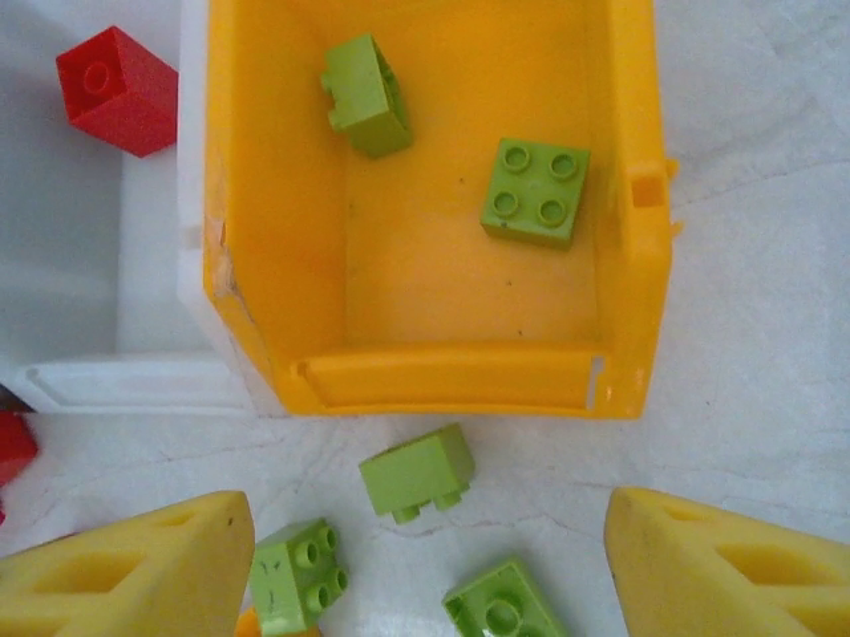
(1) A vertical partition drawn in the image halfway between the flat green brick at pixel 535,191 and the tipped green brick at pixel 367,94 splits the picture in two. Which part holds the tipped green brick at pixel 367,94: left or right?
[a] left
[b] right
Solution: a
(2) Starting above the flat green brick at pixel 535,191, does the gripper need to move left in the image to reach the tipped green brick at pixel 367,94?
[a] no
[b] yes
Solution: b
